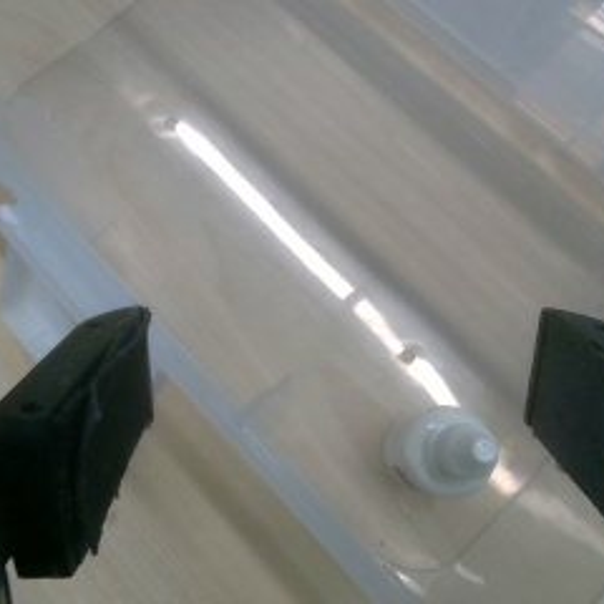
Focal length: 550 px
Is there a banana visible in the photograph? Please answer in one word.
No
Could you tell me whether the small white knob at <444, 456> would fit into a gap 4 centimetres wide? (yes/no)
yes
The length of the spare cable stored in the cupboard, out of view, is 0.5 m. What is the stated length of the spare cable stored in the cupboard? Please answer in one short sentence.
The stated length of the spare cable is 0.5 m.
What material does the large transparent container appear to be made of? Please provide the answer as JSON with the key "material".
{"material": "plastic"}
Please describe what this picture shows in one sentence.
The picture shows a small white bottle with a tapered top in a clear container on a light wood-grain surface, with dark gripper fingers at the left and right edges.
